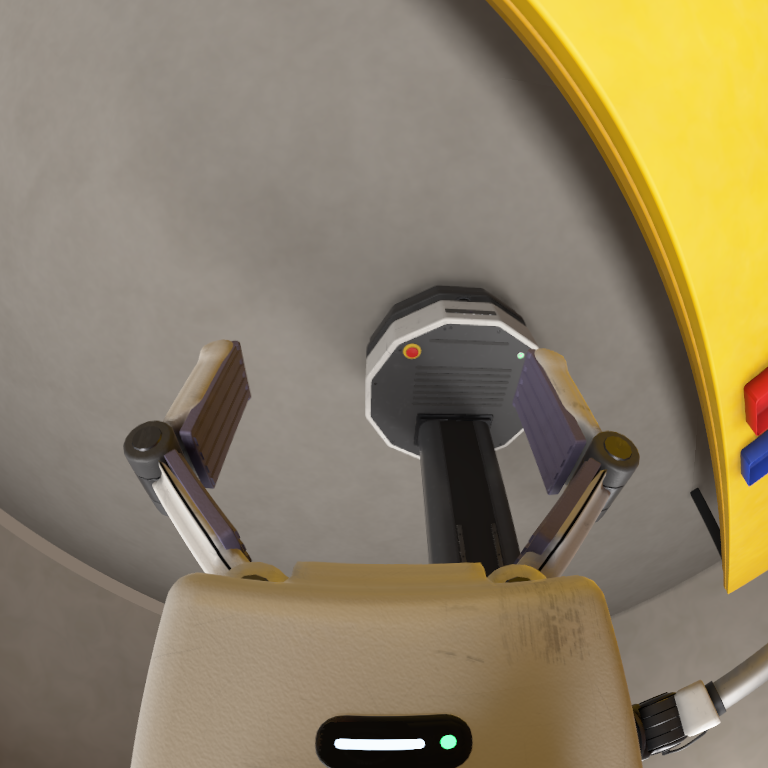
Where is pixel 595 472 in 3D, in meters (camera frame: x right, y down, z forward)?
(0.052, 0.022, 0.087)

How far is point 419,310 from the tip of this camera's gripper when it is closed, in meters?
0.98

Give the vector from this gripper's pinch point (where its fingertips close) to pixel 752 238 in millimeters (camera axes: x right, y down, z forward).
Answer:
(499, -193, 215)

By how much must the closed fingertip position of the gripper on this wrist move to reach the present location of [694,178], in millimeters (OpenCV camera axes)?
(358, -232, 183)

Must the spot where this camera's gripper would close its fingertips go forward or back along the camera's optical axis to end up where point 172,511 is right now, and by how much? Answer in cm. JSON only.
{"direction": "back", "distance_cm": 5.4}

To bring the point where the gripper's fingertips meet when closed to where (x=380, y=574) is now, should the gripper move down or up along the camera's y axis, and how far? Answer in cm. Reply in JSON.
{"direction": "down", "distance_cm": 3.5}

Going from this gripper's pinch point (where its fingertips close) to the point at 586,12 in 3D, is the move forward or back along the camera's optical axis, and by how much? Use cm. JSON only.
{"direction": "forward", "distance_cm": 9.0}

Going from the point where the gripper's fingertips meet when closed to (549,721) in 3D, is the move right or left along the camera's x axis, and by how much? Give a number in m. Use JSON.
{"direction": "right", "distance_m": 0.022}

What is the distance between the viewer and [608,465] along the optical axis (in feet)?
0.29

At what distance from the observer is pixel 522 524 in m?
2.09

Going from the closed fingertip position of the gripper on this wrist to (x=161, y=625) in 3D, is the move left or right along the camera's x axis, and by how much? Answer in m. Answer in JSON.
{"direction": "left", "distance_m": 0.033}

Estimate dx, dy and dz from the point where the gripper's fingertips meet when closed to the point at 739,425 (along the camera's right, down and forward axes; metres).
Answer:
(0.713, 0.088, 0.439)

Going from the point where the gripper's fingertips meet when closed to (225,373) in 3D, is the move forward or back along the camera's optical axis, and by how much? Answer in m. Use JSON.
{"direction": "back", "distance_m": 0.021}

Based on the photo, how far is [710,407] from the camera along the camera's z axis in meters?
0.60

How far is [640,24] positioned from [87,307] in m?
1.71

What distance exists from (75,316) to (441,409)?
4.696ft

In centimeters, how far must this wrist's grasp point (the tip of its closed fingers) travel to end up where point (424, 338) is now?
91.1

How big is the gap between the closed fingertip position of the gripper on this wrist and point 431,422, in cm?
106.3

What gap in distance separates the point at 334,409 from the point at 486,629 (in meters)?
1.50

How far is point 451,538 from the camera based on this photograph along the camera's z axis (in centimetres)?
87.3
